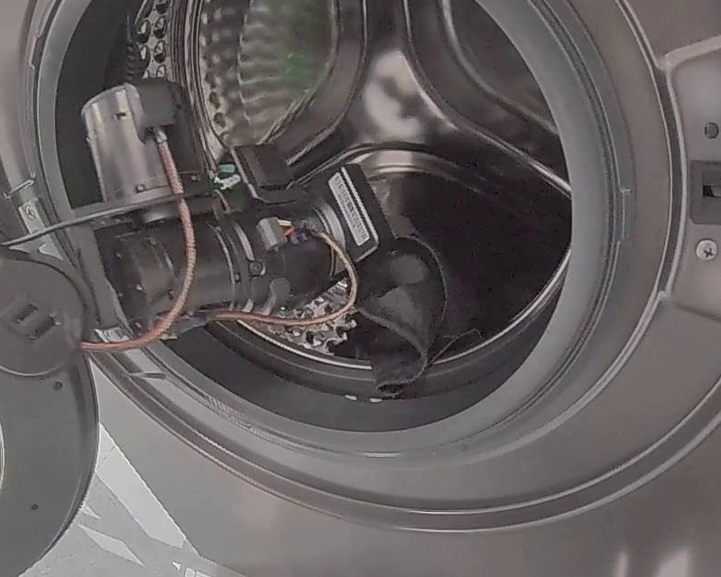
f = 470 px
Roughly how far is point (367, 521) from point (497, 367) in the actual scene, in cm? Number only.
15.2
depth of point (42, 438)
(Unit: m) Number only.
0.309
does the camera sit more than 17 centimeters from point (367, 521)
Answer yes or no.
yes
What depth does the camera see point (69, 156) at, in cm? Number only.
26.1
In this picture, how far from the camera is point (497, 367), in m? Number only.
0.297
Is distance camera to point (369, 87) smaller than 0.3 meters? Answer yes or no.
no
